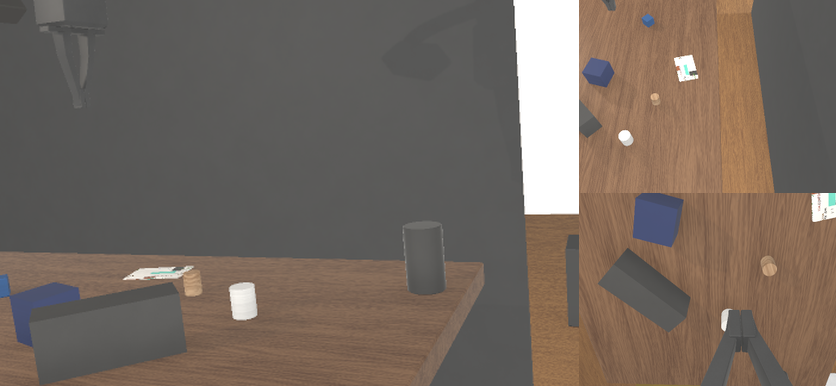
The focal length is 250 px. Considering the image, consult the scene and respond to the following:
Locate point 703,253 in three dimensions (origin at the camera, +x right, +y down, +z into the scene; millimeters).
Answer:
(-7, -56, 386)

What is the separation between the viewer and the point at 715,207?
1.138 ft

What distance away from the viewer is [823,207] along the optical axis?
13.21 inches

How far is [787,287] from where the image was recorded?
16.09 inches

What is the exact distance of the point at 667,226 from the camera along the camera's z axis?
1.030 feet

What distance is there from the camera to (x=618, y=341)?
0.50 meters

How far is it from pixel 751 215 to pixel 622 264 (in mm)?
197

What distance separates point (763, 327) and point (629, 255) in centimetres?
26.9

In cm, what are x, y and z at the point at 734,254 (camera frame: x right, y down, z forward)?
(4.3, -5.5, 38.3)

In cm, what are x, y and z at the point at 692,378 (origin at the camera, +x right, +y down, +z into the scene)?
(-3.5, 20.1, 55.2)

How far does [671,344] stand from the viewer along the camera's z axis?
19.60 inches

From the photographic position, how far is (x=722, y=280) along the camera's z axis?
16.12 inches

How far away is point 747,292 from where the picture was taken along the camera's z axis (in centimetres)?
41.9

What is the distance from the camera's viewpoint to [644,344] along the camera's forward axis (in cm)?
50.2
